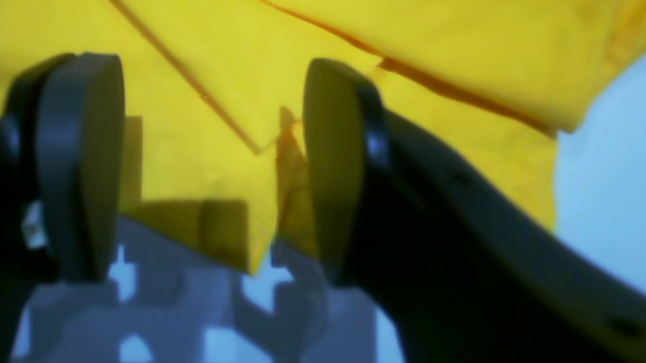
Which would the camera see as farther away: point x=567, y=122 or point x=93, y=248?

Point x=567, y=122

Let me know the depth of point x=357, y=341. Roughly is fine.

Approximately 18 cm

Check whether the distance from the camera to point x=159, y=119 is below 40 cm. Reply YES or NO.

YES

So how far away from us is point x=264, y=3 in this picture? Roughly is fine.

Approximately 17 cm

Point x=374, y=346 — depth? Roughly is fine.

Approximately 18 cm

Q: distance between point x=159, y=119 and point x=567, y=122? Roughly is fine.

Approximately 12 cm

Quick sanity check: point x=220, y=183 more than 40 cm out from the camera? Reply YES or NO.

NO

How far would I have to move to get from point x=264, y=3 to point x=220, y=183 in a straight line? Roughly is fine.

Approximately 6 cm

